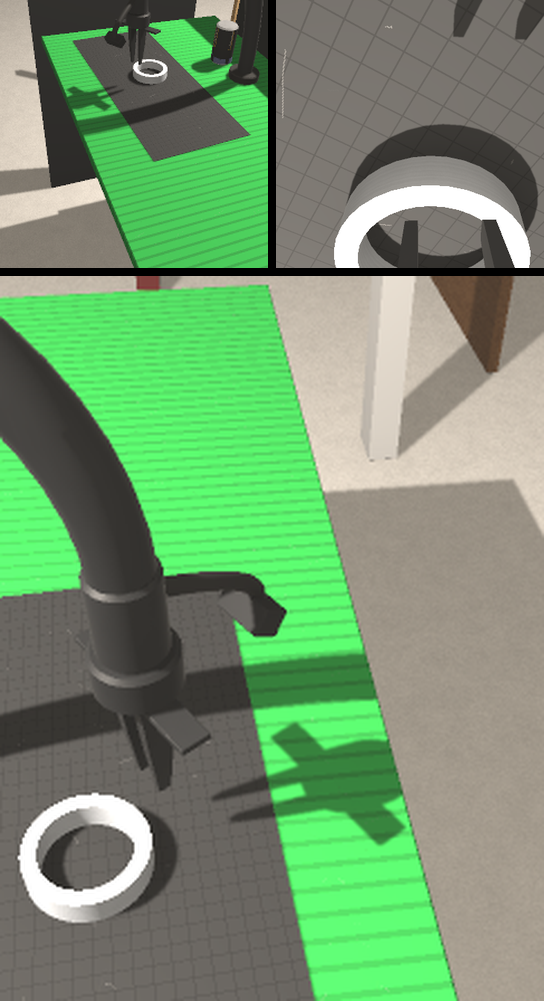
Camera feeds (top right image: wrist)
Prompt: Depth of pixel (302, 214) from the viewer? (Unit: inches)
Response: It's roughly 8.7 in from the lens.

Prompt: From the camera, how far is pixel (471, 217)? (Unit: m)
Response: About 0.215 m.

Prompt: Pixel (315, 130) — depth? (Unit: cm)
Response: Depth: 19.2 cm.

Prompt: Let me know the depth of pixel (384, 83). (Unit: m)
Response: That's 0.177 m.

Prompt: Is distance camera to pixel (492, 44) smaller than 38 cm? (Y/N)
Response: Y

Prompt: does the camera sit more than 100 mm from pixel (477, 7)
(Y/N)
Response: Y

